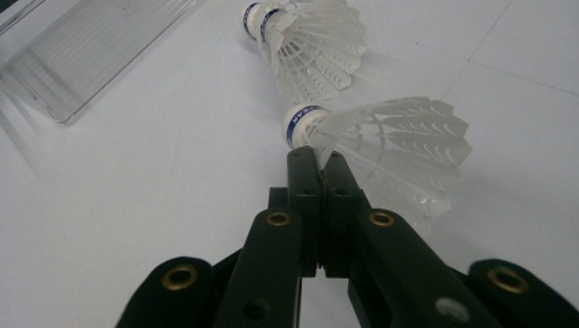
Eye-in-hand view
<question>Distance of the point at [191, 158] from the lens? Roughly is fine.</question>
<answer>Around 21 centimeters.</answer>
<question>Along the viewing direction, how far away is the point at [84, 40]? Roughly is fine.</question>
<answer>30 centimeters from the camera.</answer>
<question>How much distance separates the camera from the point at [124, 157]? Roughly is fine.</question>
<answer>Looks like 22 centimeters.</answer>
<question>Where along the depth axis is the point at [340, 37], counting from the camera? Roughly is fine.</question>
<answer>Approximately 20 centimeters.</answer>
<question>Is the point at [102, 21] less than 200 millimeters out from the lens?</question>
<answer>Nope</answer>
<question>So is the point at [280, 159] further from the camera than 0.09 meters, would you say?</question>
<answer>Yep</answer>
